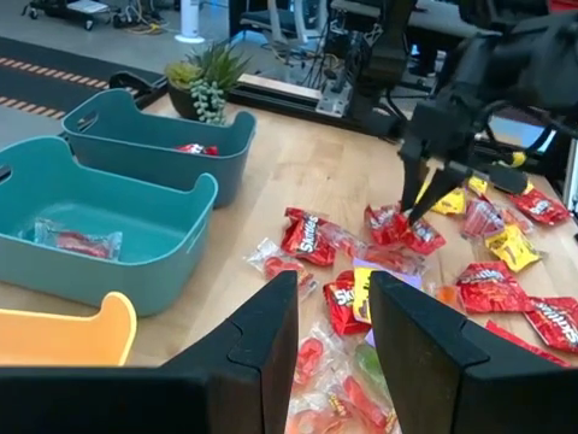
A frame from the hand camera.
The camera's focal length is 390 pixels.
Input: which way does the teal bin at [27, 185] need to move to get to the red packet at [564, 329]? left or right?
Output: Right
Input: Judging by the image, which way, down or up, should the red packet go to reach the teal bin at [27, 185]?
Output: Up
